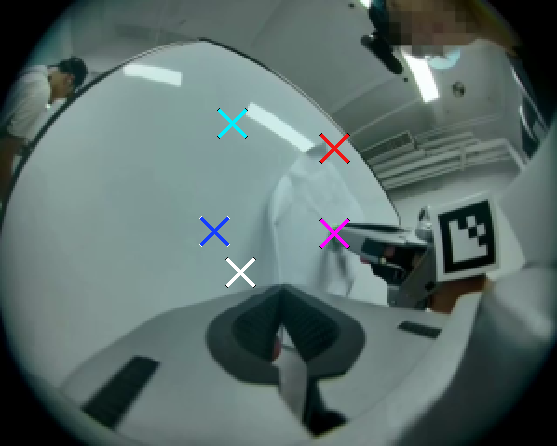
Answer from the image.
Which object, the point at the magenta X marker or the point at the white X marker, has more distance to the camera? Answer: The point at the magenta X marker.
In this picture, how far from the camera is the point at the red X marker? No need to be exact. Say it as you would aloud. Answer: Eleven inches.
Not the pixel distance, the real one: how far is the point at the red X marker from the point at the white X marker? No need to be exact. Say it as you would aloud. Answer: Thirteen inches.
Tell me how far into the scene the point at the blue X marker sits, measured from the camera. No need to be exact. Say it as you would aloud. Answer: Four inches.
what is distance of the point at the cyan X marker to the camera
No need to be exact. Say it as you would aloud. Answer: Six inches.
